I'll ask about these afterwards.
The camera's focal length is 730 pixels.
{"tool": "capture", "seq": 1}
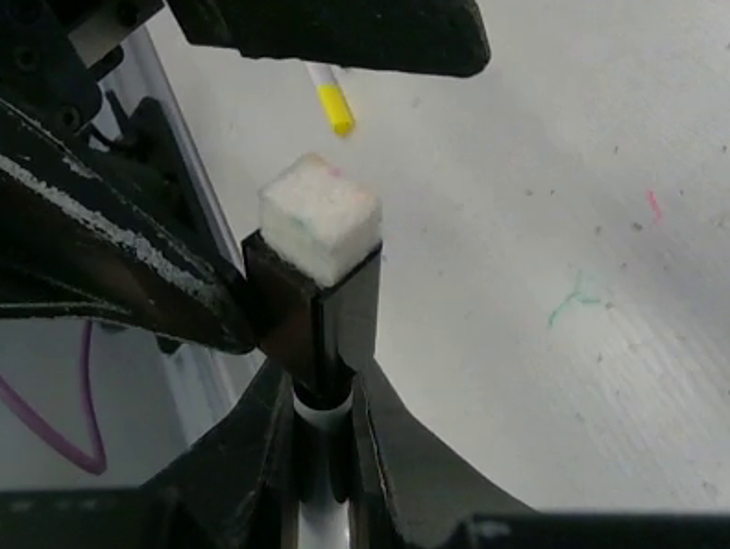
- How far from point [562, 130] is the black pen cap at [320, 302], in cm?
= 25.1
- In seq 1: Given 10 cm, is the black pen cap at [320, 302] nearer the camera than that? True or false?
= true
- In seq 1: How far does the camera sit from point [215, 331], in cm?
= 8.5
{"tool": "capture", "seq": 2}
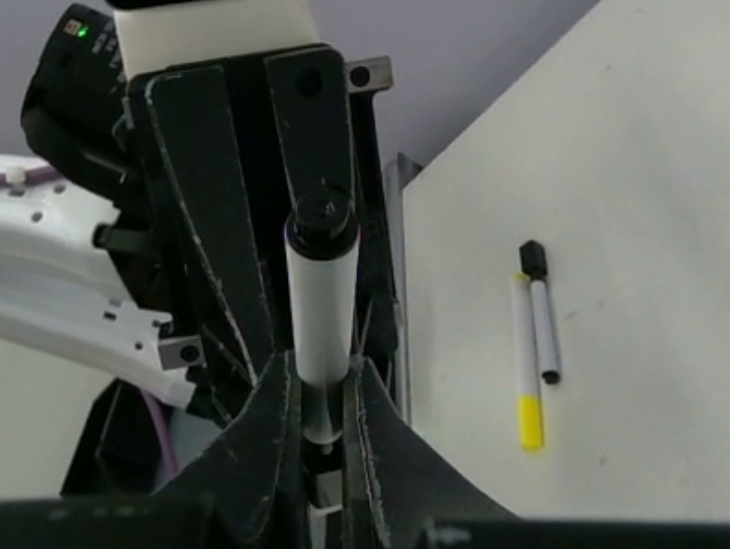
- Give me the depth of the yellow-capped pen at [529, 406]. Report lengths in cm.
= 43.1
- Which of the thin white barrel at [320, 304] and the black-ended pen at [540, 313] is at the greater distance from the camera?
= black-ended pen
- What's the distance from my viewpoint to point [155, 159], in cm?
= 19.5
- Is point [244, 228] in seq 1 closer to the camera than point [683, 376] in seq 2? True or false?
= false
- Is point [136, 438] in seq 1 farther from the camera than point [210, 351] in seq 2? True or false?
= true
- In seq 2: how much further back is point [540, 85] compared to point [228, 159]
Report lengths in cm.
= 39.8
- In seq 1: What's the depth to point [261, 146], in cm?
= 45.0
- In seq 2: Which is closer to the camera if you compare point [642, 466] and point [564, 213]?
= point [642, 466]
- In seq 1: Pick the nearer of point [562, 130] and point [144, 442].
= point [562, 130]
